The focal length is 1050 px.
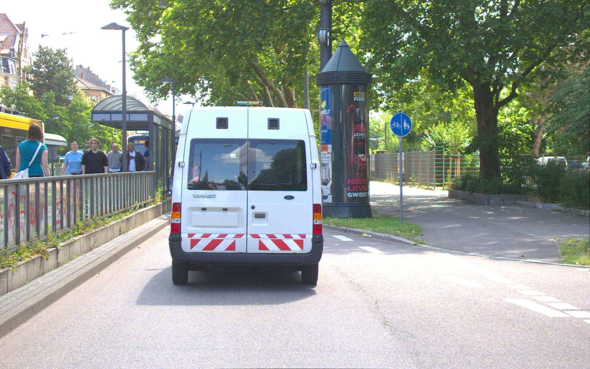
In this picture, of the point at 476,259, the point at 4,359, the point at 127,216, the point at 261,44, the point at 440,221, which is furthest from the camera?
the point at 261,44

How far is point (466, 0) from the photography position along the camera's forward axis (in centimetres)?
3366

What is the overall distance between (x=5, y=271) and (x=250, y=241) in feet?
9.37

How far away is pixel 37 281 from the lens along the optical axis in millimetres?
12605

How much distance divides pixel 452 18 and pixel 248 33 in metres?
11.2

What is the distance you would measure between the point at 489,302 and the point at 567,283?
3.02 metres

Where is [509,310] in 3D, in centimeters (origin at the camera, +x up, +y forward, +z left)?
(-144, 1179, -243)

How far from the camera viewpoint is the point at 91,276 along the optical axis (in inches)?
547

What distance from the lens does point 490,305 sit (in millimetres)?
12294

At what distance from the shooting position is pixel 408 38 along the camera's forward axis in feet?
111

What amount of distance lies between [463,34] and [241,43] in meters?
9.02

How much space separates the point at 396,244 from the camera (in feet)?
72.9

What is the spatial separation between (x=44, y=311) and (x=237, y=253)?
2578 millimetres

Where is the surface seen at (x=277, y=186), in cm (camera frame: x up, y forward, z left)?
(-8, 1521, 23)

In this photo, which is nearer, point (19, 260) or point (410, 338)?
point (410, 338)

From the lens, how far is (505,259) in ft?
62.5

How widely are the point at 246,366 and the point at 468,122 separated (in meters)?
47.4

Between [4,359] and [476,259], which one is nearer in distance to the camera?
[4,359]

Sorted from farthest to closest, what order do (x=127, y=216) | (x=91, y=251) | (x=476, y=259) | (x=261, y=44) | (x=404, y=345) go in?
(x=261, y=44)
(x=127, y=216)
(x=476, y=259)
(x=91, y=251)
(x=404, y=345)

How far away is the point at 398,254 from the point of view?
20104 mm

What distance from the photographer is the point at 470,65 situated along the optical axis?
1323 inches

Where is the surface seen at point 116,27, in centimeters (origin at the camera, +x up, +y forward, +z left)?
(365, 2531, 425)
